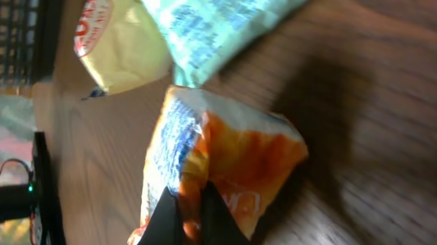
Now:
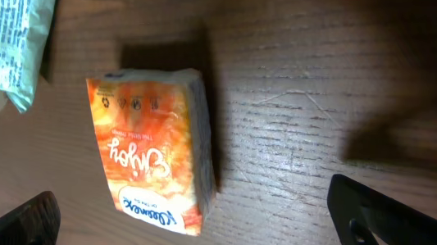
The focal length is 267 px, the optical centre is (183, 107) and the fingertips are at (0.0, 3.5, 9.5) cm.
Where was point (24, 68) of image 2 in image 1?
[218, 53]
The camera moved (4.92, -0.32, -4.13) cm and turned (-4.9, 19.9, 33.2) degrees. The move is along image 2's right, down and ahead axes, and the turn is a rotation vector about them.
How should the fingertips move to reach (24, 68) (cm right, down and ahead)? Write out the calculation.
In image 1: (218, 53)
Lens distortion: small
With the camera's turn undone = (218, 53) rotated by (4.9, -19.9, -33.2) degrees = (84, 44)
Disparity in x = 84 − 24 = 60 px
Pixels from centre = 84 − 183 = -99 px
Depth = (focal length × move right − pixels from centre × move ahead) ÷ disparity = (267 × 4.92 − (-99) × (-4.13)) ÷ 60 = (1313.64 − 408.87) ÷ 60 = 904.77 ÷ 60 = 15.1 cm
Right of the camera ≈ -9.2 cm
Down from the camera ≈ -2.2 cm
Offset = (right, down, depth) − fingertips = (-9.2, -2.2, 15.1) − (0.0, 3.5, 9.5) = (-9.2, -5.7, 5.6) cm
Is that point where the fingertips would close? no
